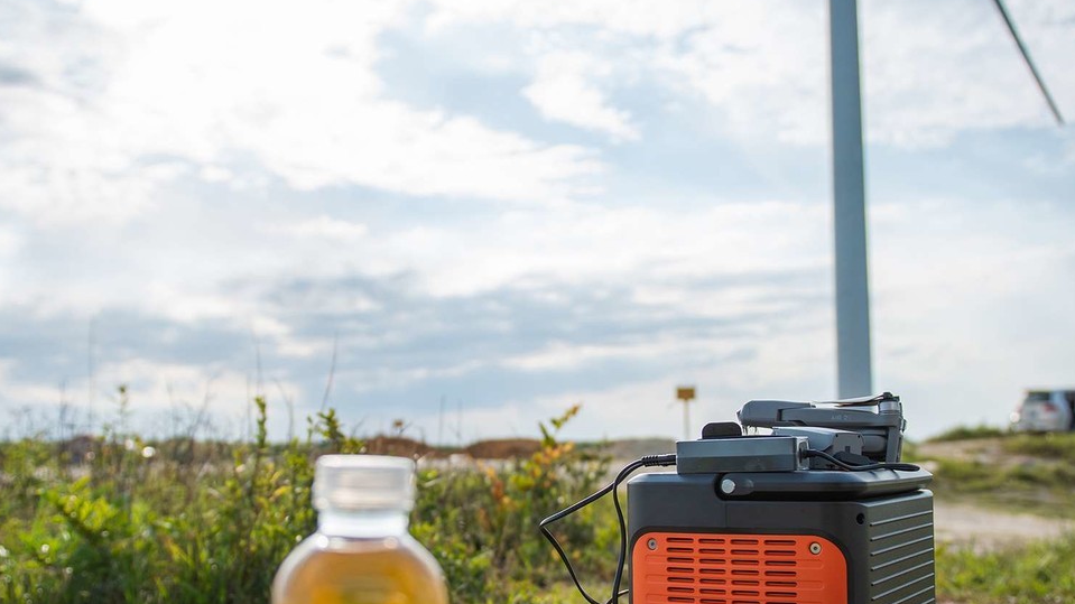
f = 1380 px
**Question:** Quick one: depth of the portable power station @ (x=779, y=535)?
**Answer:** 115.7 centimetres

